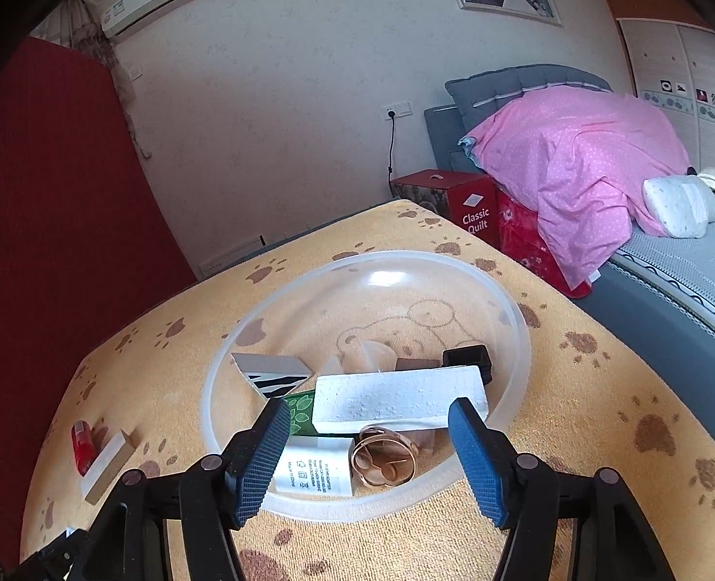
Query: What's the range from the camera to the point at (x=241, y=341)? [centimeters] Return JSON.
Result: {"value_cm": 25}
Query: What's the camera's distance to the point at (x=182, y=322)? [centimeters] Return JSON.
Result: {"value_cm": 37}
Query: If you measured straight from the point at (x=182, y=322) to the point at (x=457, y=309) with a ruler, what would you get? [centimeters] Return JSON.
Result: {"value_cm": 36}
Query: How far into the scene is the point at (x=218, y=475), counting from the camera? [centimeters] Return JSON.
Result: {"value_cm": 6}
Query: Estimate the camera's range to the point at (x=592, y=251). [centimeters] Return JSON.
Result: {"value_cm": 79}
